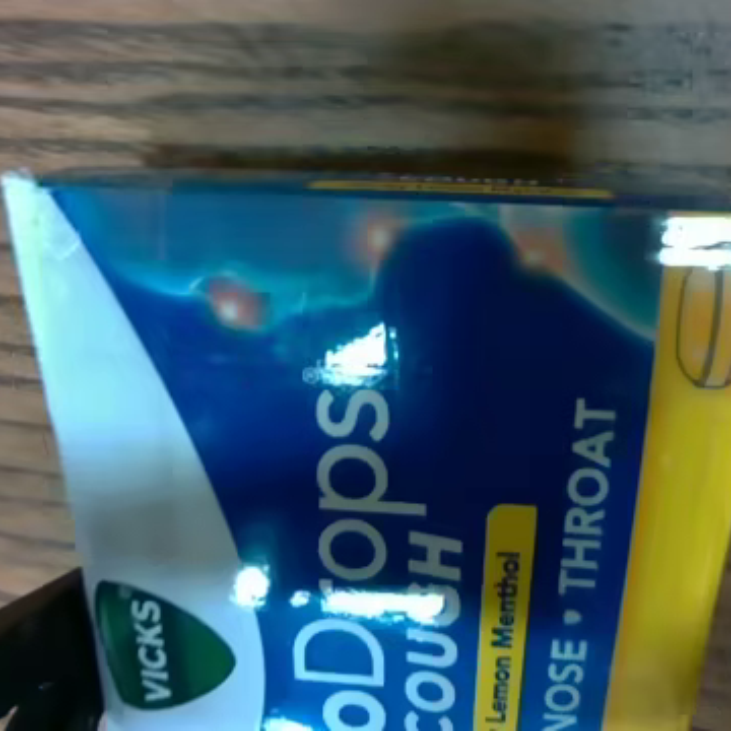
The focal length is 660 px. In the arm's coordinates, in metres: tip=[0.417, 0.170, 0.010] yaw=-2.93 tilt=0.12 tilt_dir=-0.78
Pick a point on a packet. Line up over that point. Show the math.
Packet: at (407, 382)
Going straight down, the gripper lands at: (425, 604)
Gap right in the picture ≈ 0.000 m
Gap up in the picture ≈ 0.041 m
Picture right, in the arm's axes = (cos(yaw), sin(yaw)) = (cos(-2.93), sin(-2.93)) = (-0.978, -0.210)
Picture up, in the arm's axes = (-sin(yaw), cos(yaw)) = (0.210, -0.978)
Move = gap right * picture right + gap up * picture up = 0.000 * (-0.978, -0.210) + 0.041 * (0.210, -0.978) = (0.009, -0.040) m
New position = tip + move = (0.417, 0.170) + (0.009, -0.040) = (0.426, 0.130) m
Distance to move = sqrt(0.009^2 + (-0.040)^2) = 0.041 m
Lined up before the move (within 0.02 m)? 0.041 >= 0.02, so no
